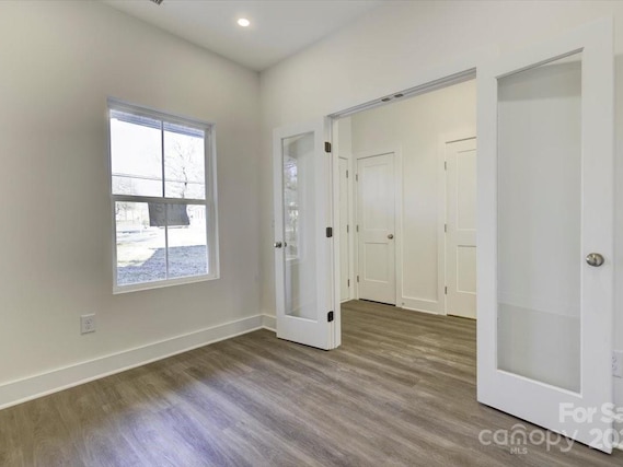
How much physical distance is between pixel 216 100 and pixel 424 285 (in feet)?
10.8

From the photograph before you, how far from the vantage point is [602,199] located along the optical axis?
143cm

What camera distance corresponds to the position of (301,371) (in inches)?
94.4

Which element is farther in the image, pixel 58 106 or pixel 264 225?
pixel 264 225

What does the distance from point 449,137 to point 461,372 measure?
271 centimetres

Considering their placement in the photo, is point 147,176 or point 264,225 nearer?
point 147,176

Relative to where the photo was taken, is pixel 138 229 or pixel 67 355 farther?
pixel 138 229

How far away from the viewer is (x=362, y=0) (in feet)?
7.72

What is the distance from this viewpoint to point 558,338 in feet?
5.46

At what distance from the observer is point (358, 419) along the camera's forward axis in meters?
1.77

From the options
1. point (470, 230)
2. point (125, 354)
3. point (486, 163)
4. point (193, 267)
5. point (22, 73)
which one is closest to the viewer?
point (486, 163)

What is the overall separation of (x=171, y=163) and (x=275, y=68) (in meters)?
1.48

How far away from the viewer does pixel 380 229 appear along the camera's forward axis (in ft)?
14.8

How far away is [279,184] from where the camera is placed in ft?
10.3

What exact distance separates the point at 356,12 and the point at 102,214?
255 centimetres

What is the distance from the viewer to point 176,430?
1.75 meters

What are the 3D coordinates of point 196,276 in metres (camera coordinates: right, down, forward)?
(-1.12, 0.41, 3.09)

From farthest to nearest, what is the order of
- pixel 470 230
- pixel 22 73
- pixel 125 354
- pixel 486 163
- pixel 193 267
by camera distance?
1. pixel 470 230
2. pixel 193 267
3. pixel 125 354
4. pixel 22 73
5. pixel 486 163

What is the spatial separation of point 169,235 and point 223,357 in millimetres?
1199

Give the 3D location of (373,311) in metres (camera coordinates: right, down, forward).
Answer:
(0.83, 1.02, 4.10)

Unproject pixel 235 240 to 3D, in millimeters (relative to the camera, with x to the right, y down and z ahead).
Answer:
(-785, 67, 3297)

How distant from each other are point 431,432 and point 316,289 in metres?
1.47

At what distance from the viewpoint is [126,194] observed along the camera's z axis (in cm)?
265
